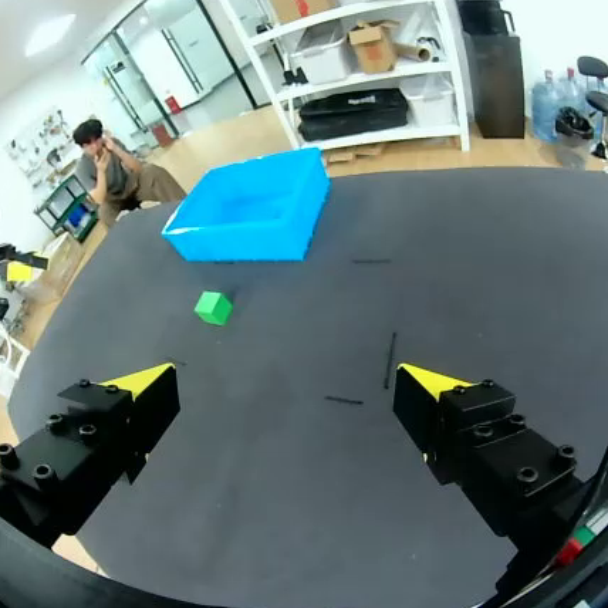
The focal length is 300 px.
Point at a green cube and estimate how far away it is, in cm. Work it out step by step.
Pixel: (210, 307)
Edges: (198, 301), (231, 315)
Apparent size = √((231 − 198)² + (315 − 301)²) = 36 px
Actual size ≈ 4.5 cm
Distance = focal length × actual size ÷ apparent size = 300 × 4.5 ÷ 36 = 37.5 cm
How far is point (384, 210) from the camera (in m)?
0.391
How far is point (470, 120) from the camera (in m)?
1.658
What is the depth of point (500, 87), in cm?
120.5
